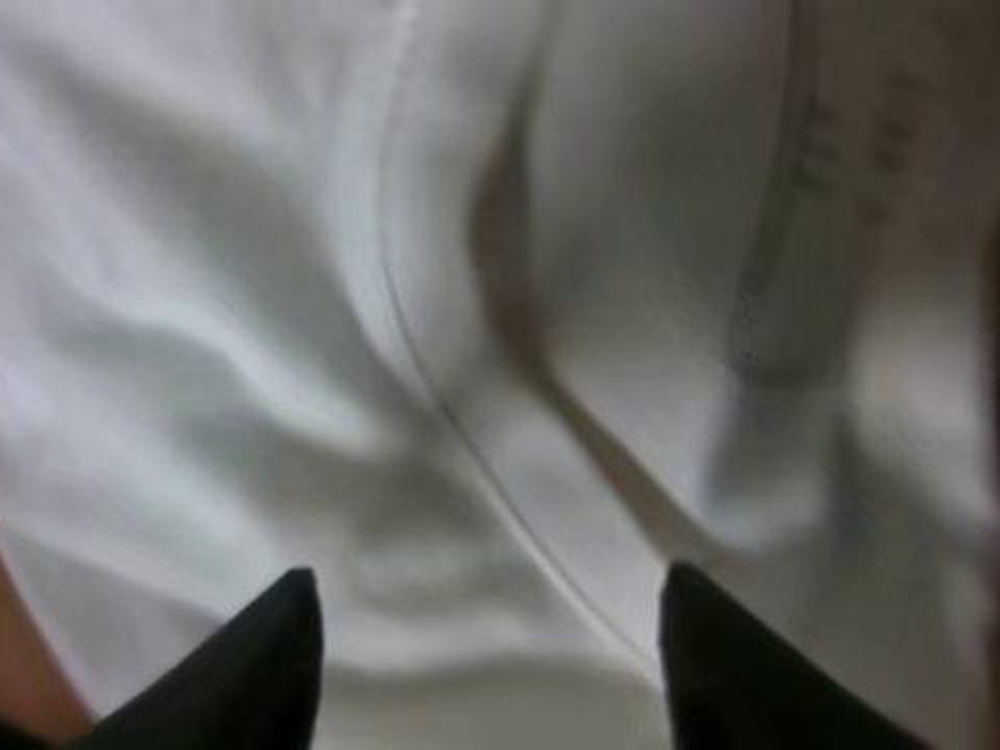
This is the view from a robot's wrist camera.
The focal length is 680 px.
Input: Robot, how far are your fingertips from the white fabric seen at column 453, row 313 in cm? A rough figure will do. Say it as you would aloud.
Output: Seven centimetres
